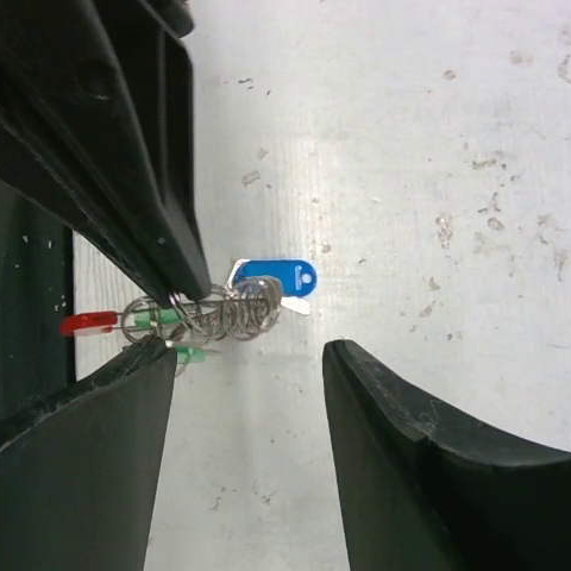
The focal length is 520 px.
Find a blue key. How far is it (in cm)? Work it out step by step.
Pixel: (293, 273)
Opposite edges: (236, 266), (315, 282)
Size in the image = √((315 − 236)² + (282 − 266)²) = 81 px
Physical size ≈ 4.8 cm
Depth = focal length × physical size / size in the image = 520 × 4.8 / 81 = 30.8 cm
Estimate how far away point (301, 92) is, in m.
0.32
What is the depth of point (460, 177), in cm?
32.1
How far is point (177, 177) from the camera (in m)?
0.16
